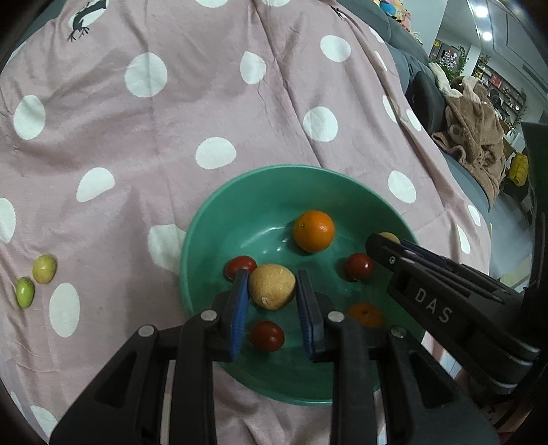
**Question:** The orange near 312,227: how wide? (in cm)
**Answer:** roughly 4 centimetres

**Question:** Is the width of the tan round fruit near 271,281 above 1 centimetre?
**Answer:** yes

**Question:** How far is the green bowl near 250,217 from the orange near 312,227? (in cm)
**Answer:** roughly 6 centimetres

